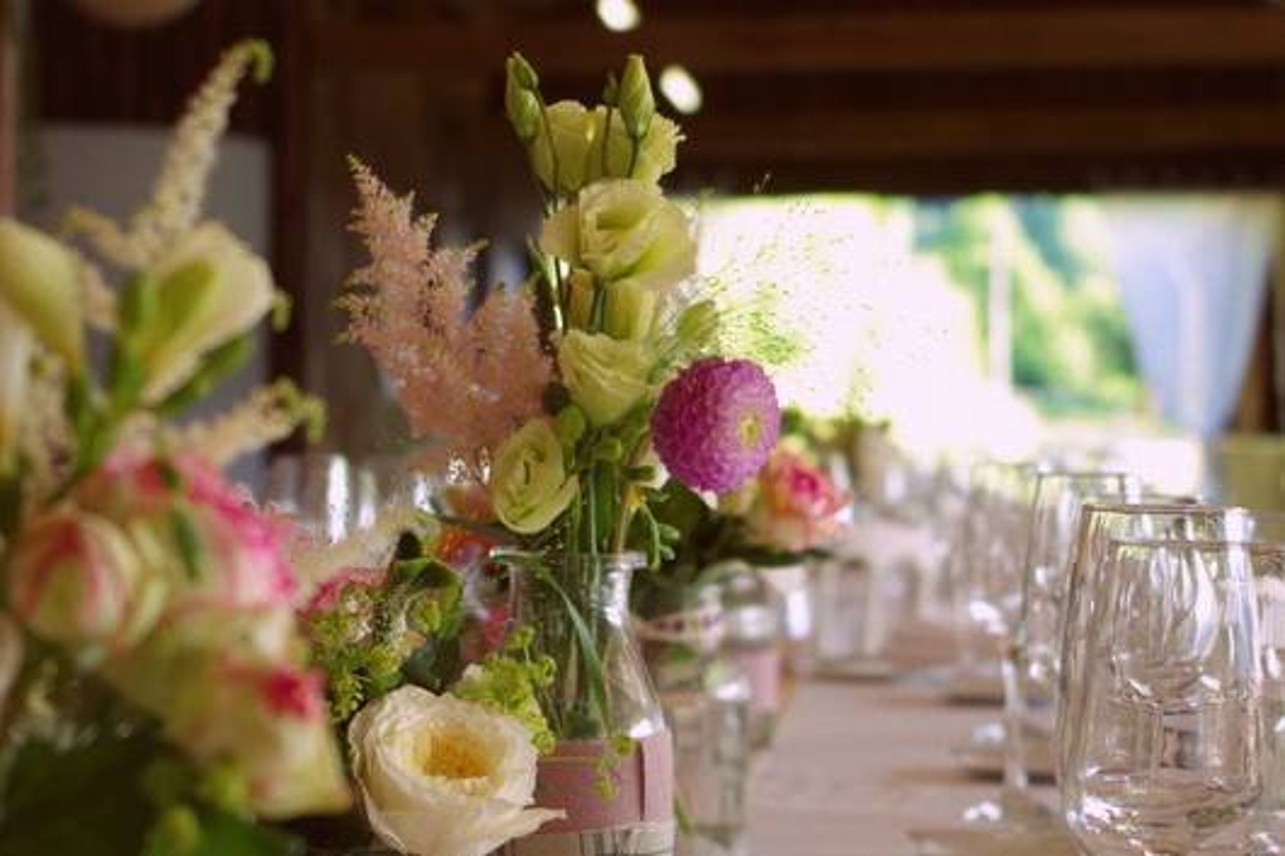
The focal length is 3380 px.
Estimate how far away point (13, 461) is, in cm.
113.1
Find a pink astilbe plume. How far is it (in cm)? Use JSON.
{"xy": [440, 331], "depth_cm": 151.7}
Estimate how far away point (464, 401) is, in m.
1.533
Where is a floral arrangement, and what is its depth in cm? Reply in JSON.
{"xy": [568, 338], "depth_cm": 148.6}
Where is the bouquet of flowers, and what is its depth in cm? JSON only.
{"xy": [745, 527], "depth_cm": 211.1}
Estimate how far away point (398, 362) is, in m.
1.522
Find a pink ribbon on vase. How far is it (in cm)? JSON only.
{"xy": [626, 777], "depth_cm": 150.5}
